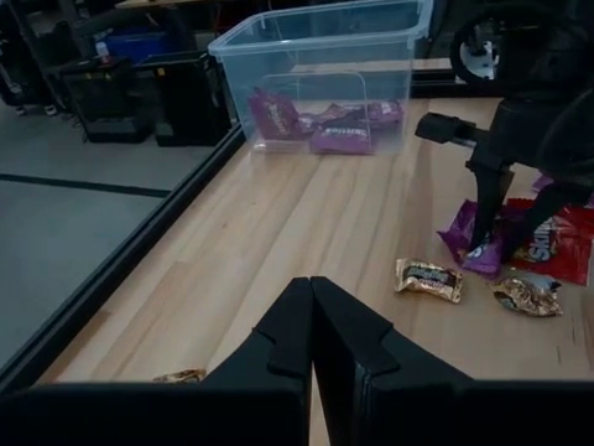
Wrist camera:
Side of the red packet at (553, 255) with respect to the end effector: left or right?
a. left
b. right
b
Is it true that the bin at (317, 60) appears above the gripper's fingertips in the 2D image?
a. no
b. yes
b
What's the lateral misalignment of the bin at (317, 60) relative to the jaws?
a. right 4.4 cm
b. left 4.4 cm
a
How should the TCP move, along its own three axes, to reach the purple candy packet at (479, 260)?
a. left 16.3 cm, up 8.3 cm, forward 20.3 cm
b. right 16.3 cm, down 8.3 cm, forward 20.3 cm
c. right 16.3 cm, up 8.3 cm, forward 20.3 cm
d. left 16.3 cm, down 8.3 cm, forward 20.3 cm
b
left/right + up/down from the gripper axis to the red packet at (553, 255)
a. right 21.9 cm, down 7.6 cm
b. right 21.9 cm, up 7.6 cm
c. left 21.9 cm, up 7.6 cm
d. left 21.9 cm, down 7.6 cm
a
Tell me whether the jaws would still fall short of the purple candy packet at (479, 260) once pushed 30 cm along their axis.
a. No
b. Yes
a
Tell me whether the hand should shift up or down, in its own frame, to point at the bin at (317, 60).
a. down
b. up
b
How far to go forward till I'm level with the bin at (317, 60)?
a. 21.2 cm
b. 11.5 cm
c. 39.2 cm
c
